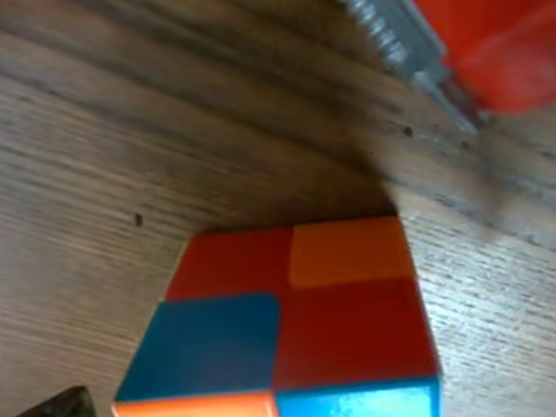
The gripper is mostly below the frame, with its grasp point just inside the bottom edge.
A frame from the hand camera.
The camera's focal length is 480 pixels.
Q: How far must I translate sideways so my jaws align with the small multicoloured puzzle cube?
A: Left by 0.6 cm.
